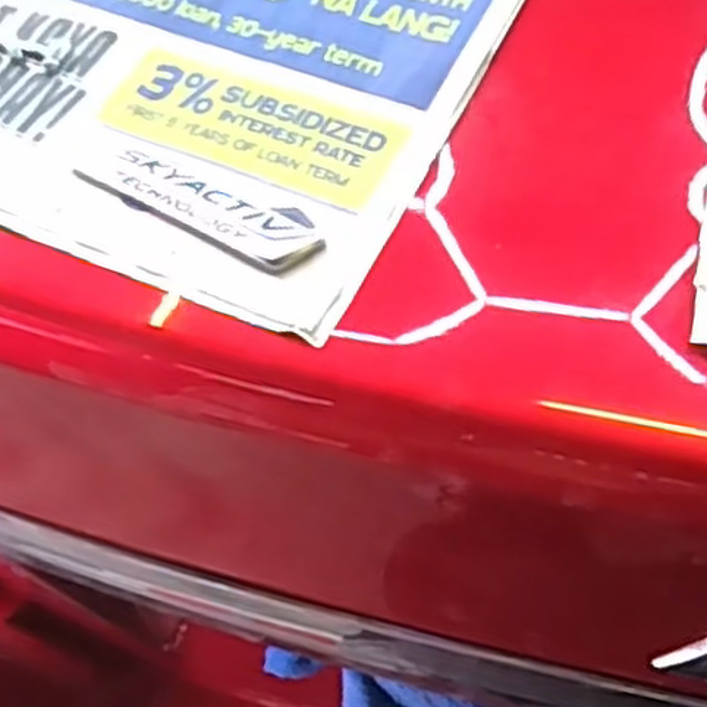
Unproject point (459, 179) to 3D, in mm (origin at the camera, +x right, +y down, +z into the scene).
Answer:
(40, -66, 358)

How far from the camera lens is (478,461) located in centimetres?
31.4

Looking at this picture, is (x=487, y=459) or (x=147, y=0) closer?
(x=487, y=459)

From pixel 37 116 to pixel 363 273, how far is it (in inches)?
6.64

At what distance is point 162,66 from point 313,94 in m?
0.071

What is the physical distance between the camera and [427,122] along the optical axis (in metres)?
0.374

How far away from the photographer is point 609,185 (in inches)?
13.80

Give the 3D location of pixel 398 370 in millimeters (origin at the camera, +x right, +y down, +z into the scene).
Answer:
(15, 6, 323)

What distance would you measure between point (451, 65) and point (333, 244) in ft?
0.329

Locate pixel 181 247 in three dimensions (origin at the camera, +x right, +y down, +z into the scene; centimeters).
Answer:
(-6.3, -3.9, 35.6)

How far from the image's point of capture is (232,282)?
0.343 m

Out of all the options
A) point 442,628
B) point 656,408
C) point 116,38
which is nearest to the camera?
point 656,408

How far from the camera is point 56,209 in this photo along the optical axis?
379 millimetres

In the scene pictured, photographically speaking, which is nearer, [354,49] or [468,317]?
[468,317]

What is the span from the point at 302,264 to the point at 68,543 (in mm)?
331

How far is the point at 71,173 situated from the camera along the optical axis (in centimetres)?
38.9

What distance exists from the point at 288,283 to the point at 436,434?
77 millimetres

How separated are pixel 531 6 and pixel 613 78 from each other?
52 mm

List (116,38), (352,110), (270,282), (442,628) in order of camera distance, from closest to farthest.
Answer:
(270,282)
(352,110)
(116,38)
(442,628)

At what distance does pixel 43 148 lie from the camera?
398 millimetres

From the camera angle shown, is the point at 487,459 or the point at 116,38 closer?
the point at 487,459

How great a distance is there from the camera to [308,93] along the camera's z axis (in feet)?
1.287

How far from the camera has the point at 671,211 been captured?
0.340m
